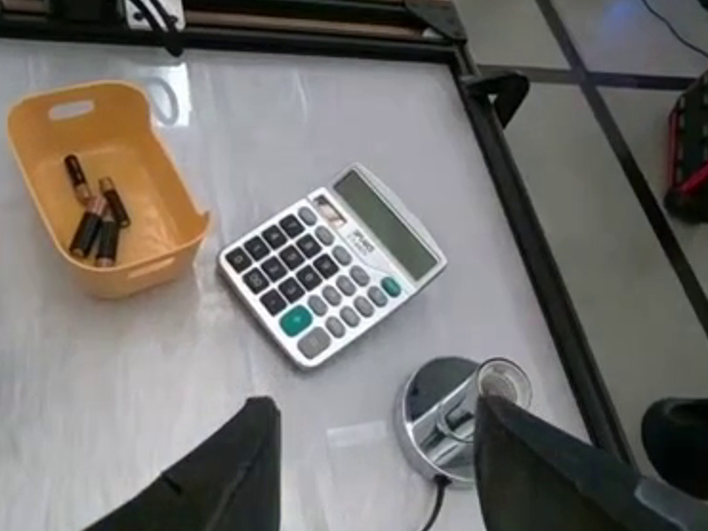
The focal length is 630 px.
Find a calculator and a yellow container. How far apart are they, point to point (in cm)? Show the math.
Calculator: pixel (338, 258), depth ≈ 49.2 cm
Yellow container: pixel (84, 121), depth ≈ 47.9 cm
Gap in the image plane ≈ 22.1 cm
Depth gap = 49.2 - 47.9 = 1.3 cm
Total distance = √(gap in the image plane² + depth gap²) = √(22.1² + 1.3²) = 22.1 cm
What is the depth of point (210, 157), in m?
0.536
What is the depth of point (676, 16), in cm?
255.5
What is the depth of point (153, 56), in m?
0.569
